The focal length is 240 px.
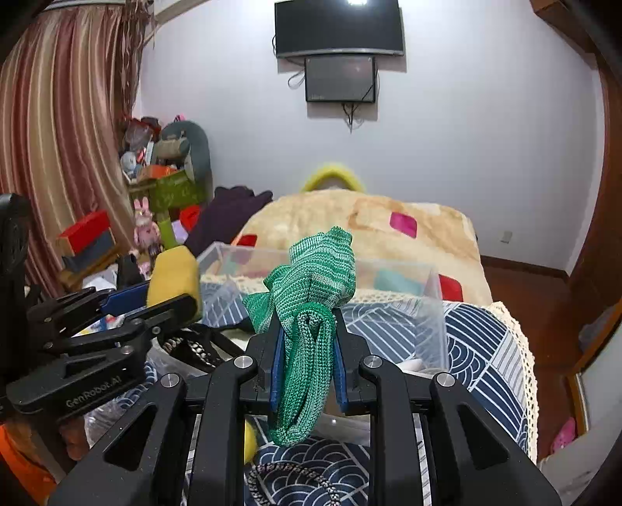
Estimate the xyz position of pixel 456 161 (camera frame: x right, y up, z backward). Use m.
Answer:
(0.902, 0.574, -1.129)

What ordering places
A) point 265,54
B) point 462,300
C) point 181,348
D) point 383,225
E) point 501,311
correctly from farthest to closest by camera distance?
point 265,54 > point 383,225 > point 462,300 > point 501,311 > point 181,348

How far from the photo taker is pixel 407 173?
4.188ft

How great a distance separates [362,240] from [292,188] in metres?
1.087

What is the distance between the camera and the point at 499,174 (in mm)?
1056

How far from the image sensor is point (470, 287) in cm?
46.3

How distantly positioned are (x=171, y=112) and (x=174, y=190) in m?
0.731

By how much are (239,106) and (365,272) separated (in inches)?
60.93

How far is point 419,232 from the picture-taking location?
2.048 feet

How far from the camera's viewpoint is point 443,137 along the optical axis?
1081 mm

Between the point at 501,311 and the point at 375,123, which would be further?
the point at 375,123

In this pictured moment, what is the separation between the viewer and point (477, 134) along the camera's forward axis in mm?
986

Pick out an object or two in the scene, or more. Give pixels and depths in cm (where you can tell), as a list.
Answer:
- beige blanket [350,222]: 64.6 cm
- clear bin [434,306]
- green knitted cloth [311,295]: 10.9 cm
- sponge [173,278]: 15.4 cm

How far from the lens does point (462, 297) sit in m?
0.427

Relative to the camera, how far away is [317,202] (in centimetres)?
72.4

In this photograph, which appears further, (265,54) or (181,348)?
(265,54)

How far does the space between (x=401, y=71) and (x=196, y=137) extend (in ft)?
4.482

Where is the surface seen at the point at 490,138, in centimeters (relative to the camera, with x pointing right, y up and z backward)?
(110.1, 71.1, -96.3)
